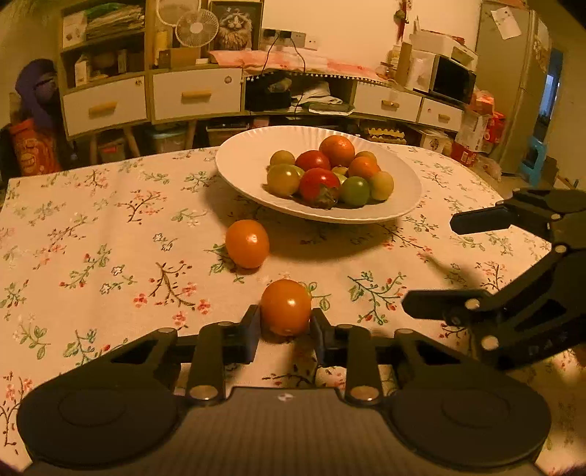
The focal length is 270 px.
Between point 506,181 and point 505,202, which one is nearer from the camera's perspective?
point 505,202

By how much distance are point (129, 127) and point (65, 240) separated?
0.987 meters

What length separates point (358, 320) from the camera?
6.80 inches

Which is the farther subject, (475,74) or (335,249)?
(475,74)

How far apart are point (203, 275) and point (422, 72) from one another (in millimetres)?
1623

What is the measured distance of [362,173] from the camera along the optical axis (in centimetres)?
25.2

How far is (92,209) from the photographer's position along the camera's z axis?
0.761ft

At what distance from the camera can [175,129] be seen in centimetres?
102.1

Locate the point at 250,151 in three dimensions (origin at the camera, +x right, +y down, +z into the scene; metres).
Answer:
(-0.038, -0.110, 0.288)

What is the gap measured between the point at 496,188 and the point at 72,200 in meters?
2.054

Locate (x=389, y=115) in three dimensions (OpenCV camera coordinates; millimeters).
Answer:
(566, -727, 1261)

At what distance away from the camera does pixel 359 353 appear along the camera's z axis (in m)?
0.080

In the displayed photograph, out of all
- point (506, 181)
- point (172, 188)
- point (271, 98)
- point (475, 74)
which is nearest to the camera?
point (172, 188)

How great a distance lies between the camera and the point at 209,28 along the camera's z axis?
831 mm

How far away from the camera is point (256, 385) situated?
0.135 m

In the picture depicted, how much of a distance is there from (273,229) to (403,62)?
149.0 centimetres

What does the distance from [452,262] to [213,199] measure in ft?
0.778

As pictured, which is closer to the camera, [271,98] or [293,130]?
[293,130]

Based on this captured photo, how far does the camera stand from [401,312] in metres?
0.176

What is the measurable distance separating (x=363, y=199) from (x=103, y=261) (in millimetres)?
229

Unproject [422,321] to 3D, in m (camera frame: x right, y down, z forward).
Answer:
(0.097, 0.050, 0.171)

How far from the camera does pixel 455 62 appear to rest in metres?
1.072

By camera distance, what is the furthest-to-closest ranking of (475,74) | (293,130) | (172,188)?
(475,74), (293,130), (172,188)
